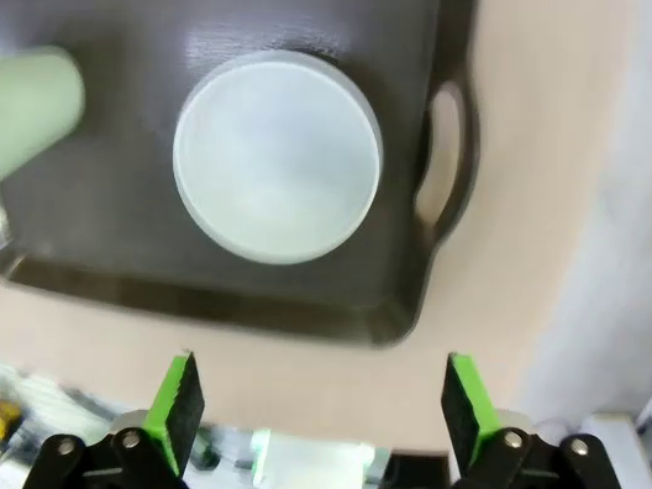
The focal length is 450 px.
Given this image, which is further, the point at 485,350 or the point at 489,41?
the point at 485,350

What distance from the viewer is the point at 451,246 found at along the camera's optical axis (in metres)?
0.312

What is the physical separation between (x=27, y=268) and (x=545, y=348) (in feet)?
5.201

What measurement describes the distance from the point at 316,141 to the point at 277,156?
26 millimetres

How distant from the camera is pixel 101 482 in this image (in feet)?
0.284

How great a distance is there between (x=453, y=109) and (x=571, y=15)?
0.103 metres

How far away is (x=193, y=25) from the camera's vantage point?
249 mm

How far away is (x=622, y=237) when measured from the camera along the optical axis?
1.218 metres

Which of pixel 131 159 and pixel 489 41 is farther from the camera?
pixel 131 159

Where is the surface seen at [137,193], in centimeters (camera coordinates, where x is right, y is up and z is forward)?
(-13.9, 3.8, 31.0)

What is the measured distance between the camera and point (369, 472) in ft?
2.085

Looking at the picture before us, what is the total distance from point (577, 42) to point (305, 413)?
38.5 centimetres

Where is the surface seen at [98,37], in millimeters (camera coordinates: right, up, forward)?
(-155, 141, 255)

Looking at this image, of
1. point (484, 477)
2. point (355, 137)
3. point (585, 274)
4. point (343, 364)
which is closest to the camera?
point (484, 477)

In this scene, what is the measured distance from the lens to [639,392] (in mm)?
1542

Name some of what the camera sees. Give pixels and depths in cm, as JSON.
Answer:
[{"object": "handle", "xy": [441, 169], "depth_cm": 27.0}, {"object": "pale bowl", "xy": [278, 157], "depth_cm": 24.6}]

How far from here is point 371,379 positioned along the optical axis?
383 mm

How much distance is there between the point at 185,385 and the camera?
12.3 centimetres
